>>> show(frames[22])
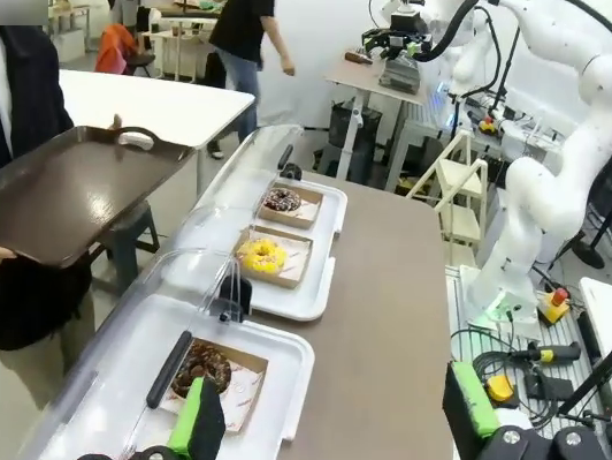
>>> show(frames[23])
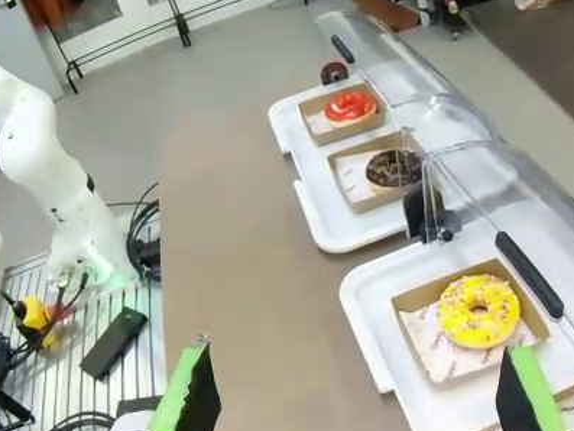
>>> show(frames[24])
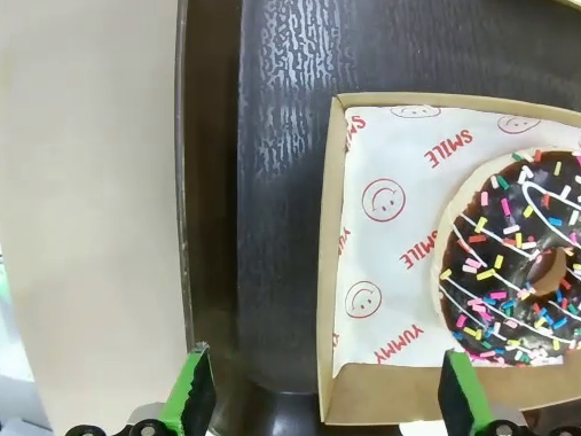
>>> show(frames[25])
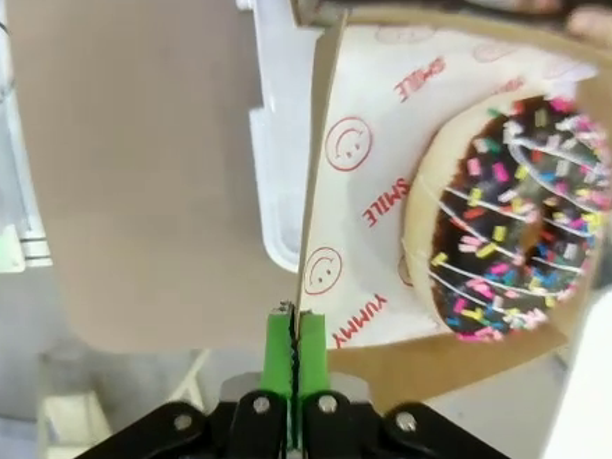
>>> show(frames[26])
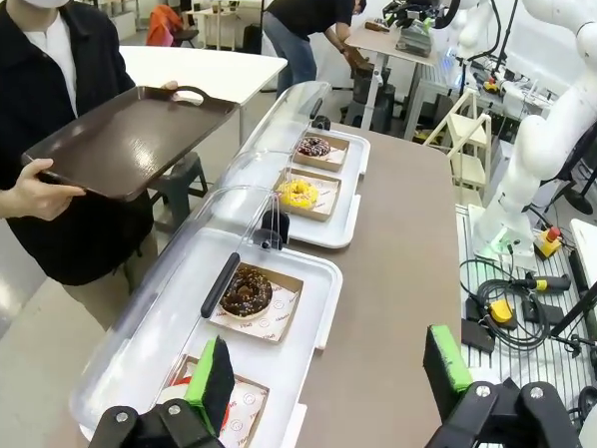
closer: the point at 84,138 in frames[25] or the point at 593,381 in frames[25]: point at 84,138 in frames[25]
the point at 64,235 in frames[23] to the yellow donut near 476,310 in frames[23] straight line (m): 0.78
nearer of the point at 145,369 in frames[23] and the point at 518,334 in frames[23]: point at 518,334 in frames[23]
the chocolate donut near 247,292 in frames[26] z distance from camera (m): 0.59
